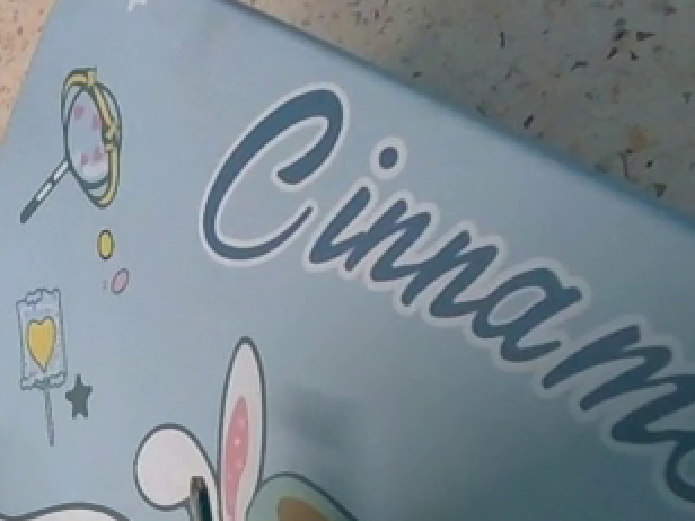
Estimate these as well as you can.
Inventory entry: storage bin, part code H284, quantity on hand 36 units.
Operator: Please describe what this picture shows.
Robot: A light blue surface decorated with dark blue cursive lettering and cartoon drawings, including sweets and a white and pink ear shape, lies on a speckled surface.
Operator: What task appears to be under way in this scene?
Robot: The task cannot be determined from this photo alone.
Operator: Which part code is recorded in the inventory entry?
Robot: H284
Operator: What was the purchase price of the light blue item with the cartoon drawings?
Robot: The photo cannot show that.
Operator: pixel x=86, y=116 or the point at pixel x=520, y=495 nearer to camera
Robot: The point at pixel x=520, y=495
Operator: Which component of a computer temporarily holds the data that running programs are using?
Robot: Random-access memory (RAM).
